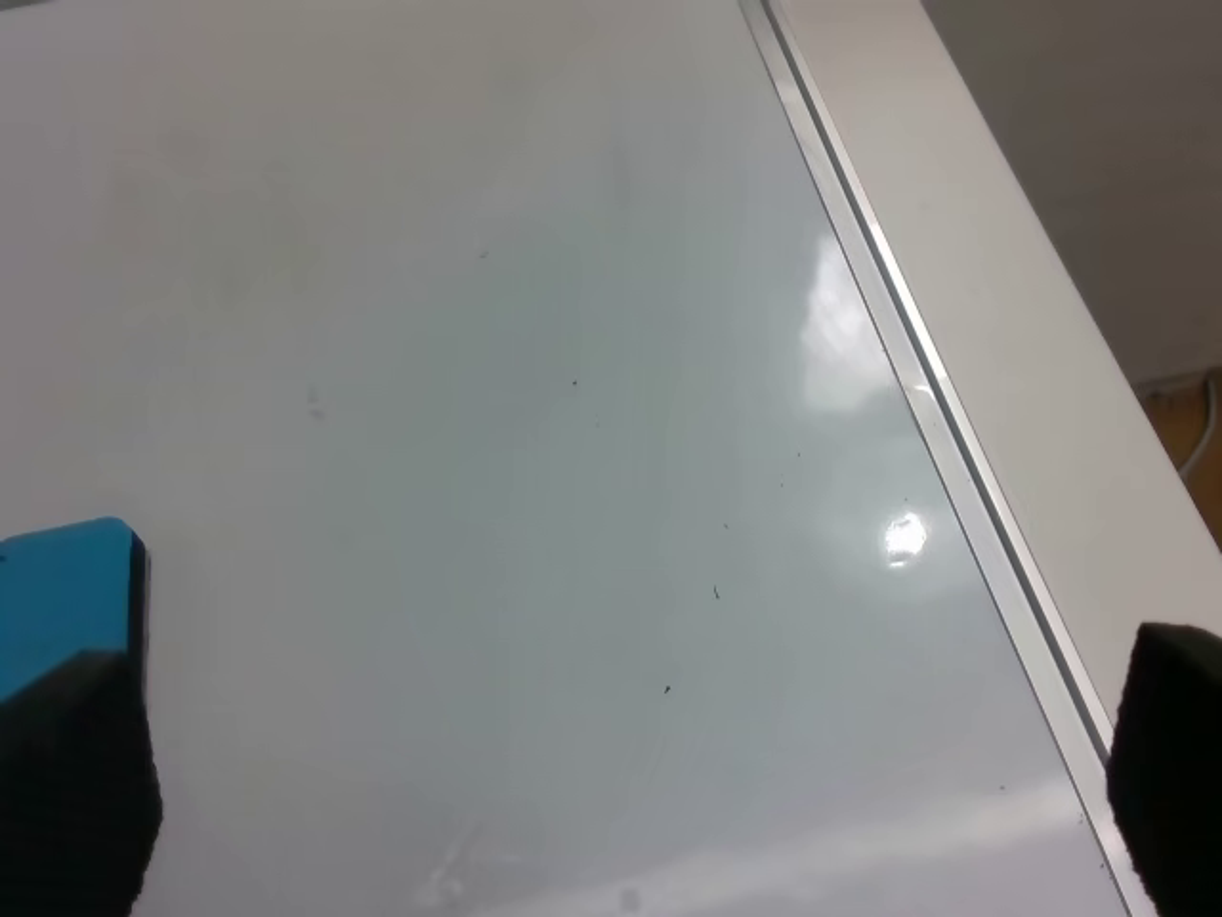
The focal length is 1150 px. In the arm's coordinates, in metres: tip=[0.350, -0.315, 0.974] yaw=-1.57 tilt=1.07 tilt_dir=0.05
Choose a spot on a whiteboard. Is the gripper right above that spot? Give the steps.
Whiteboard: pixel (478, 289)
Spot straight below the gripper: below the image
Offset right in the image: about -0.075 m
Offset up in the image: about 0.294 m
Image right, in the arm's axes = (cos(yaw), sin(yaw)) = (cos(-1.57), sin(-1.57)) = (0.001, -1.000)
Image up, in the arm's axes = (-sin(yaw), cos(yaw)) = (1.000, 0.001)
Move = offset right * image right + offset up * image up = -0.075 * (0.001, -1.000) + 0.294 * (1.000, 0.001) = (0.294, 0.075) m
New position = tip + move = (0.350, -0.315) + (0.294, 0.075) = (0.644, -0.240) m
Distance to move = sqrt(0.294^2 + 0.075^2) = 0.303 m
Lined up (within 0.02 m)? 0.303 >= 0.02, so no
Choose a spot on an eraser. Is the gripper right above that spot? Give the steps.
Eraser: pixel (69, 583)
Spot straight below the gripper: below the image
Offset right in the image: about -0.205 m
Offset up in the image: about 0.164 m
Image right, in the arm's axes = (cos(yaw), sin(yaw)) = (cos(-1.57), sin(-1.57)) = (0.001, -1.000)
Image up, in the arm's axes = (-sin(yaw), cos(yaw)) = (1.000, 0.001)
Move = offset right * image right + offset up * image up = -0.205 * (0.001, -1.000) + 0.164 * (1.000, 0.001) = (0.164, 0.205) m
New position = tip + move = (0.350, -0.315) + (0.164, 0.205) = (0.514, -0.110) m
Distance to move = sqrt(0.164^2 + 0.205^2) = 0.263 m
Lined up (within 0.02 m)? 0.263 >= 0.02, so no
